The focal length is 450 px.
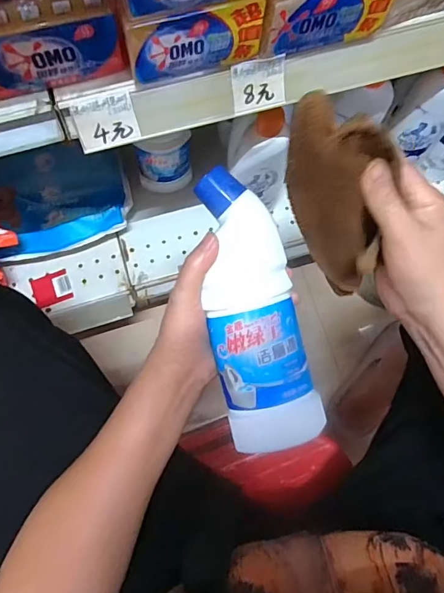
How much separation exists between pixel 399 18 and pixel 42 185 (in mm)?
491

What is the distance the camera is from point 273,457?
55.7 cm

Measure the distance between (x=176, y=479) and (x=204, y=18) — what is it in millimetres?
402

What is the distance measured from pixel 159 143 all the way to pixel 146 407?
1.182 ft

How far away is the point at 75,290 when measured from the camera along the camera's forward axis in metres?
0.66

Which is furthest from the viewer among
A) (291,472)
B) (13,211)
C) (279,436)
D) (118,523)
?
(13,211)

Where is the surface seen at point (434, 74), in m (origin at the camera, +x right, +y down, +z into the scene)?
(0.240, -0.252, 0.504)

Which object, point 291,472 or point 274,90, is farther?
point 291,472

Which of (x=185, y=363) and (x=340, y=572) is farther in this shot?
(x=185, y=363)

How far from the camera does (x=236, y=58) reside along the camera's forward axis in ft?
1.21

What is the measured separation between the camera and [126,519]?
34.5cm

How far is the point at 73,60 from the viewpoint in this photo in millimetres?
340

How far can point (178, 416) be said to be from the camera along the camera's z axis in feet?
1.23

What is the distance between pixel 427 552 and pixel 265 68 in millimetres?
404

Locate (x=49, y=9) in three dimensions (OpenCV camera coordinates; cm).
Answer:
(-12.6, -21.0, 31.2)

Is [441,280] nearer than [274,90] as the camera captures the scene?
Yes

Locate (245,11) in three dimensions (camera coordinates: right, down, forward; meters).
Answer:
(0.018, -0.216, 0.328)

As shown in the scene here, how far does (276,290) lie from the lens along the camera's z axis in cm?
37.5

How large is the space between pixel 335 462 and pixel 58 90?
491 millimetres

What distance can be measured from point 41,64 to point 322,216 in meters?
0.25

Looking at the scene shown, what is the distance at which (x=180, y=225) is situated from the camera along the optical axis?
0.69m

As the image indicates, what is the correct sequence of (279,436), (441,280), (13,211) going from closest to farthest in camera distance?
(441,280), (279,436), (13,211)

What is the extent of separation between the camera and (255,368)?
36.6cm
